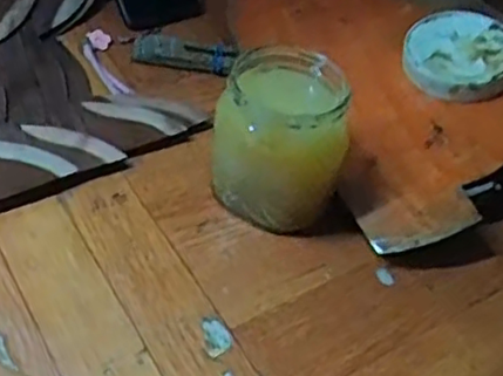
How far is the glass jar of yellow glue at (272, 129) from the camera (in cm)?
47.5
